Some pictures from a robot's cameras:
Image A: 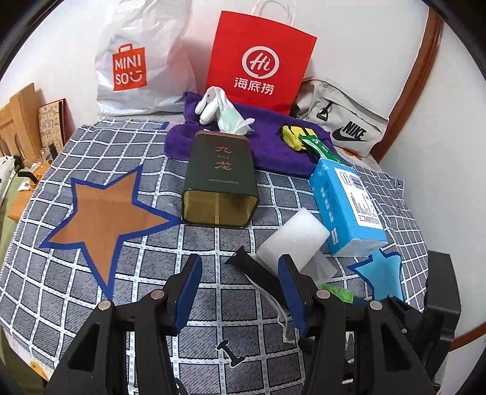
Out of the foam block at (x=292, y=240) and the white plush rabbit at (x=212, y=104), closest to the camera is the foam block.
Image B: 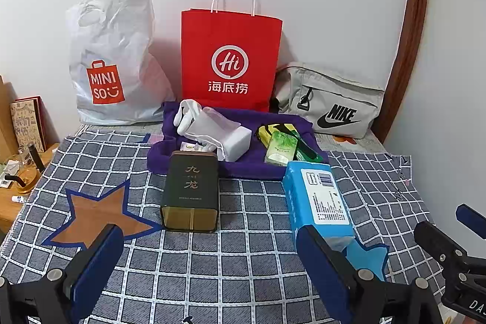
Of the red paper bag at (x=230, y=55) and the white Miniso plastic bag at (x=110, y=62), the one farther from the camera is the red paper bag.
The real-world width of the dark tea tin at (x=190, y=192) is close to 8 cm.
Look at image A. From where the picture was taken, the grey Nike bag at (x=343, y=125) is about 43 cm away.
